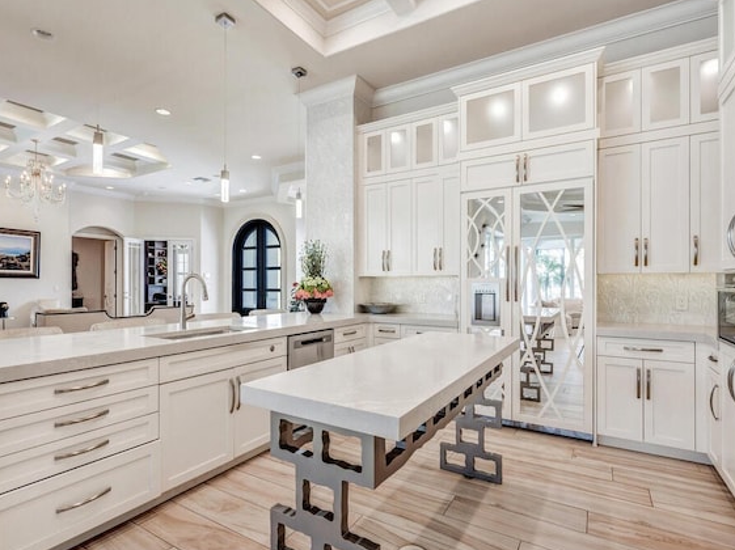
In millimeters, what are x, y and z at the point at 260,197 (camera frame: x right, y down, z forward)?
(-2543, -1834, 9487)

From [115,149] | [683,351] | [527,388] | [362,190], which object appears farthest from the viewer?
[115,149]

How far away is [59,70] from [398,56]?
3249 millimetres

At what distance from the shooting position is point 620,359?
2912 millimetres

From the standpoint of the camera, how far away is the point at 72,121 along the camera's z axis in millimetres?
5192

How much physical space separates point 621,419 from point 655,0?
3.07m

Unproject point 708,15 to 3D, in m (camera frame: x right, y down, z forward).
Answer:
(2.48, -1.89, 3.06)

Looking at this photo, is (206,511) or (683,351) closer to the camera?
(206,511)

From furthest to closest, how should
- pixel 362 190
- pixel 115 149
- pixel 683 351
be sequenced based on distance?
pixel 115 149, pixel 362 190, pixel 683 351

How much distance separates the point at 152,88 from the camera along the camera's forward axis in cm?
428

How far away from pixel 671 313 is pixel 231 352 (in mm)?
3264

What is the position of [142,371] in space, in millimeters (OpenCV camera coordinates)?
(-1151, 492, 2019)

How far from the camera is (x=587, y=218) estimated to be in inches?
118

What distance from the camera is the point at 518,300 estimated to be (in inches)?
128

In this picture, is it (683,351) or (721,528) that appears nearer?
(721,528)

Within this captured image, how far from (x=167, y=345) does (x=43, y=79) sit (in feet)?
12.1

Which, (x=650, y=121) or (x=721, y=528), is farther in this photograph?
(x=650, y=121)

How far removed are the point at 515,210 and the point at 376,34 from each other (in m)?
1.88

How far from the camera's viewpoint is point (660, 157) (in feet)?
9.69

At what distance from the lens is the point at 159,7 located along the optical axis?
2.96 meters

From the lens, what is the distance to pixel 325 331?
11.1 ft

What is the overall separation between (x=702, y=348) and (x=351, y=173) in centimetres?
317

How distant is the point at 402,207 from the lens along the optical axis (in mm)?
4033
